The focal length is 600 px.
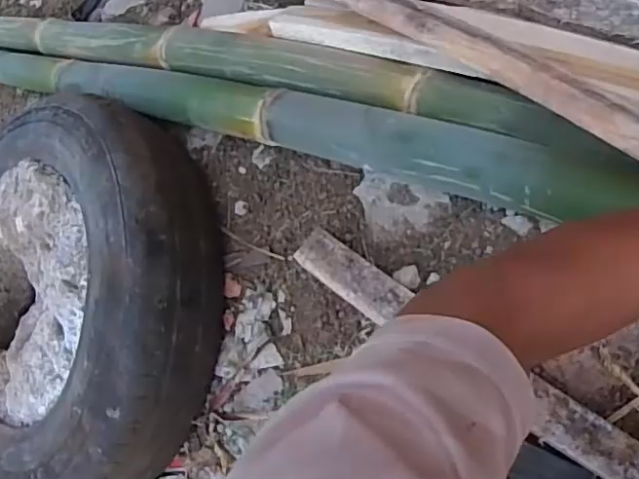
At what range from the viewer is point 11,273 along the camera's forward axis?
900mm

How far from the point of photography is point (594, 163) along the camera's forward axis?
0.515m

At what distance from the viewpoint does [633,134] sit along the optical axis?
0.435 metres

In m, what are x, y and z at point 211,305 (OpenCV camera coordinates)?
(-0.139, 0.082, 0.750)

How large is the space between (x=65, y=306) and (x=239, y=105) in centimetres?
33.6

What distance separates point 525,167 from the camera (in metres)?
0.542

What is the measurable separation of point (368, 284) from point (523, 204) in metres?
0.200

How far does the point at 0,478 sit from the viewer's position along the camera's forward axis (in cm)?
70.6

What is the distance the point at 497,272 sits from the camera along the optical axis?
0.970ft

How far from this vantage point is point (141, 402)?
0.656 metres

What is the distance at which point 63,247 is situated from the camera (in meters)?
0.740

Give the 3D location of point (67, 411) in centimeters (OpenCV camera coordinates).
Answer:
(-31.6, 20.0, 66.4)

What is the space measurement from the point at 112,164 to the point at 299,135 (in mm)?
230

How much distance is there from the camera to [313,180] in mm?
770

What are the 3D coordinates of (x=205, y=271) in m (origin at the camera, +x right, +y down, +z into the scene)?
(-0.143, 0.038, 0.736)
